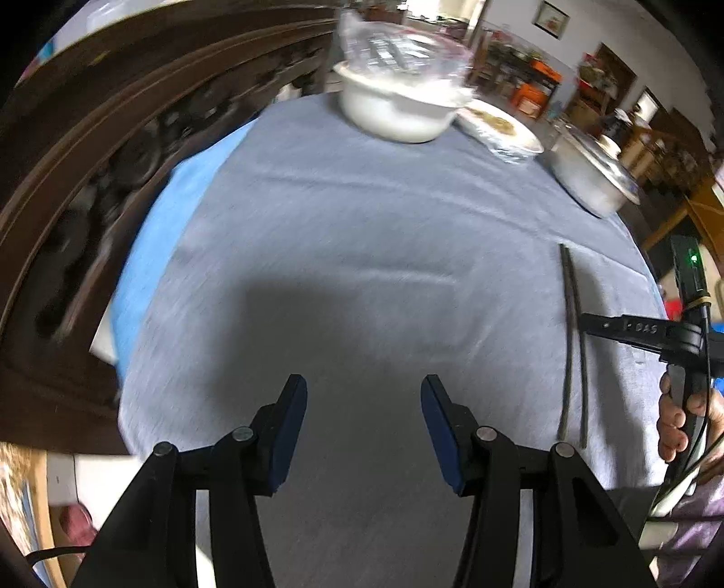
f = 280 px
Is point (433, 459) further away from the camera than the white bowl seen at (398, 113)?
No.
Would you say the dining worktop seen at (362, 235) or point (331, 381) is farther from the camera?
The dining worktop seen at (362, 235) is the farther one.
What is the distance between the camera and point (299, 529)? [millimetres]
About 126 mm from the camera.
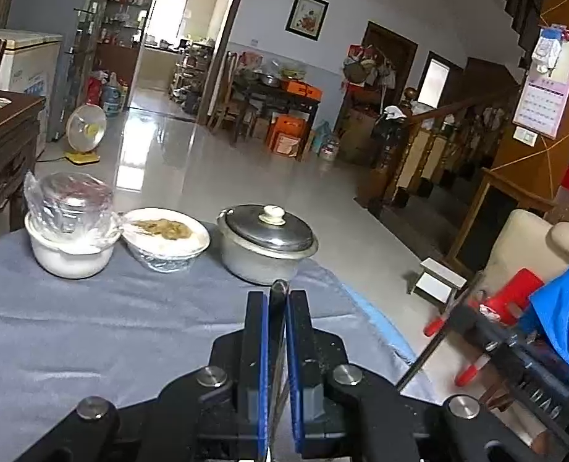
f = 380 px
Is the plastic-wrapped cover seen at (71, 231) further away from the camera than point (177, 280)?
No.
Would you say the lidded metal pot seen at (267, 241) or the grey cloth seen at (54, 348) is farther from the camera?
The lidded metal pot is the farther one.
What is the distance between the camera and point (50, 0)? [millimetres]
About 2053 mm from the camera.
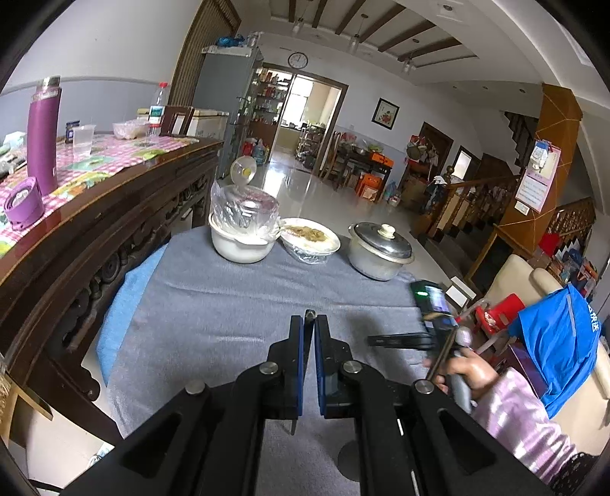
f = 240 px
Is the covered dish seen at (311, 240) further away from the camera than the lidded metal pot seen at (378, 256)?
Yes.
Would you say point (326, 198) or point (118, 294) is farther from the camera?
Point (326, 198) is the farther one.
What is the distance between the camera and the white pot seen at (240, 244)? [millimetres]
About 501 mm from the camera.
